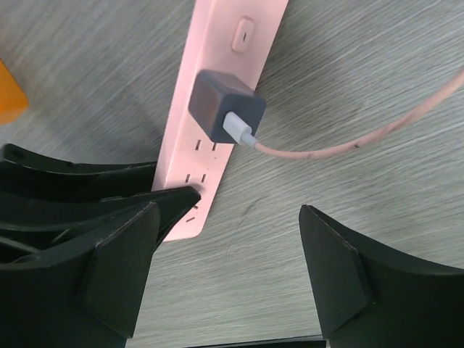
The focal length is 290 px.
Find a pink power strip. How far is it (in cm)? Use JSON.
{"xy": [230, 36], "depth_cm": 15.4}
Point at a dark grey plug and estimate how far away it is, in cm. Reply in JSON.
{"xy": [220, 93], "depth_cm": 13.7}
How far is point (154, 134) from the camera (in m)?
0.241
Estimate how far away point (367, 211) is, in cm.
20.8
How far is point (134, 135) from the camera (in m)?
0.248
